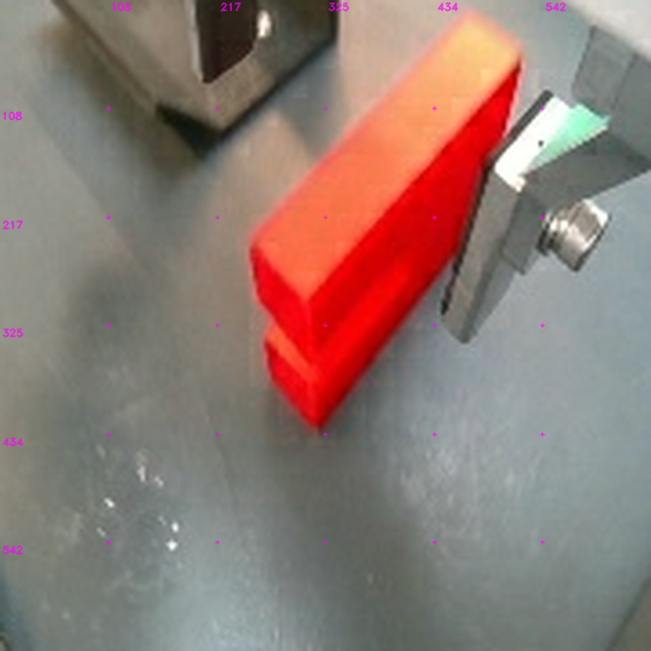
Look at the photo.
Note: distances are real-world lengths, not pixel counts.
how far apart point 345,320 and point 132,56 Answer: 14.5cm
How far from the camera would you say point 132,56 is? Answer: 24.3cm
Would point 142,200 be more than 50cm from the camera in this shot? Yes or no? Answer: No
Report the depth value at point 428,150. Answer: 16.8cm
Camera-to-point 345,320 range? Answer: 17.4cm
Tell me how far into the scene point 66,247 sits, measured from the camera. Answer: 23.5cm
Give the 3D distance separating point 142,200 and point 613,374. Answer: 19.5cm
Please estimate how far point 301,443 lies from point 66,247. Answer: 12.1cm
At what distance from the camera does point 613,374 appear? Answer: 21.0cm
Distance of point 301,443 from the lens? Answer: 20.0cm
